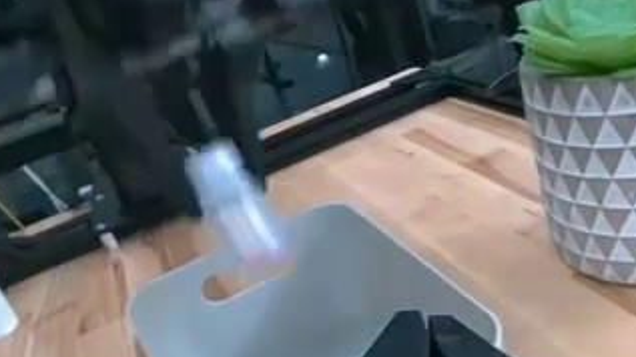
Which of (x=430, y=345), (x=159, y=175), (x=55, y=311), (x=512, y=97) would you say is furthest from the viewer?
(x=512, y=97)

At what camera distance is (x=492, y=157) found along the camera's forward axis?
60.8 centimetres

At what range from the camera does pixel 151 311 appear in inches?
14.88

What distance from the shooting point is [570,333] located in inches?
13.81

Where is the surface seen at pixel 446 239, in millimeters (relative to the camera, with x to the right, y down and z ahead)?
(100, 47, 495)

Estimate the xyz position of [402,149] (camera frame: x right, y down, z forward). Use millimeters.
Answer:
(92, -31, 704)

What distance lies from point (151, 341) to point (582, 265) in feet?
0.845

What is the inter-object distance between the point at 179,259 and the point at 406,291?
1.091 feet

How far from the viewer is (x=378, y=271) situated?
38.0cm

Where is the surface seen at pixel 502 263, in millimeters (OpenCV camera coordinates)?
(128, 59, 438)

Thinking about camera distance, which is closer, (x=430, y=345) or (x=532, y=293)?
(x=430, y=345)

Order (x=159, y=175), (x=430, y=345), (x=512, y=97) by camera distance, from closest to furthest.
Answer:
(x=430, y=345) → (x=159, y=175) → (x=512, y=97)

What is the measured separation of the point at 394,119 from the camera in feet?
2.653

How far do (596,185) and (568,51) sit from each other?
7.6 cm

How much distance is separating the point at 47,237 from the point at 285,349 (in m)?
0.418

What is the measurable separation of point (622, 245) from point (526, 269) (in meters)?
0.080

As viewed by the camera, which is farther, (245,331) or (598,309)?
(245,331)

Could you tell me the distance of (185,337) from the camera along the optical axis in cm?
39.0

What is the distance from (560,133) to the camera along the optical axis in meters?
0.351

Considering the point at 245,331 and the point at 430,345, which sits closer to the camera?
the point at 430,345

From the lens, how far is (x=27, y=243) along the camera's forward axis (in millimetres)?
719

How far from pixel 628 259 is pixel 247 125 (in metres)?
0.225

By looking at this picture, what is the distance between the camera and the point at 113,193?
77.1 centimetres
